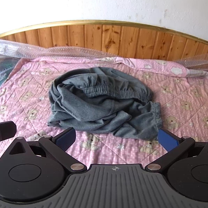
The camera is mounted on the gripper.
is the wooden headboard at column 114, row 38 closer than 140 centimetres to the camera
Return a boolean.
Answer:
True
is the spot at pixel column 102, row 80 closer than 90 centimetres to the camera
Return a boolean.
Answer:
True
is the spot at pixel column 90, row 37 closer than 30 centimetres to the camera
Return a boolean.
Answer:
False
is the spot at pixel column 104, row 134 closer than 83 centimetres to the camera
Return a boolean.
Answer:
True
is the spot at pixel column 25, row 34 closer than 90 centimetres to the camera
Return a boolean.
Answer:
True
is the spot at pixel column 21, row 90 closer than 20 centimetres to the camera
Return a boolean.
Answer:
False
